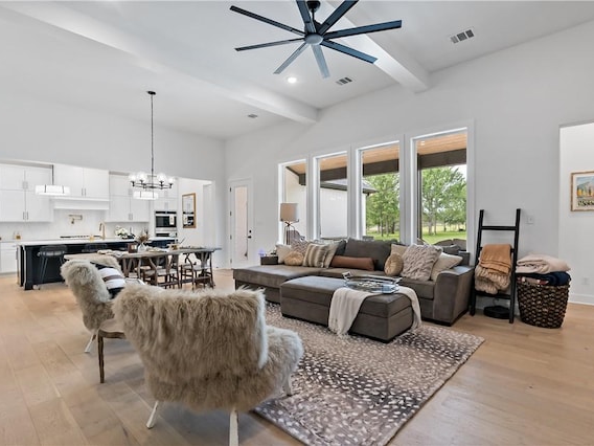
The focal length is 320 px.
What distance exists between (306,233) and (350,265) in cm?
182

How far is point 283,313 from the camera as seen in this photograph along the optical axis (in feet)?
12.6

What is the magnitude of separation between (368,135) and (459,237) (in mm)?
2239

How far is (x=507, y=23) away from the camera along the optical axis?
11.5 feet

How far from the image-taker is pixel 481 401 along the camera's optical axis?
6.54ft

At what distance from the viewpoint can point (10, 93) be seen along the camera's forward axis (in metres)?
5.34

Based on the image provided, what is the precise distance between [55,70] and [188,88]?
177 cm

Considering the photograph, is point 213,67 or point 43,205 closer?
point 213,67

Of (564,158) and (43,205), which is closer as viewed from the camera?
(564,158)

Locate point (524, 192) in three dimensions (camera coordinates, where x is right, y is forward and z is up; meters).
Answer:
(2.88, 3.90, 0.39)

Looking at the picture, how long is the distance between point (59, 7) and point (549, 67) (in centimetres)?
540

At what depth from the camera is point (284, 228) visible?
272 inches

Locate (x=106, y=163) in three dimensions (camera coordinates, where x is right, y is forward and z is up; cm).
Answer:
(-372, 629, 115)

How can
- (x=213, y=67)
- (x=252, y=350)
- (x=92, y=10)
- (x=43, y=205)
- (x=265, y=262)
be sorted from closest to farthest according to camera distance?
(x=252, y=350), (x=92, y=10), (x=213, y=67), (x=265, y=262), (x=43, y=205)

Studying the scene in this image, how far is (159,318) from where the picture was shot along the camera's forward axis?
147cm

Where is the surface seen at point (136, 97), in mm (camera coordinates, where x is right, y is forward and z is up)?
(-2774, 5560, 2164)

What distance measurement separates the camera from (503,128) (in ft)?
13.3

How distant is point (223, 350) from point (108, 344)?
236 centimetres

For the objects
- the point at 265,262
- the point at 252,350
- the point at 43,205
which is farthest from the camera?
the point at 43,205

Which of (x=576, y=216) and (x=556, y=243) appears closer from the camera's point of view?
(x=556, y=243)

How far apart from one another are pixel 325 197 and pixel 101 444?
5.14m

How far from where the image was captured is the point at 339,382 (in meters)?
2.24

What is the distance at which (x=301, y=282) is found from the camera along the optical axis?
147 inches
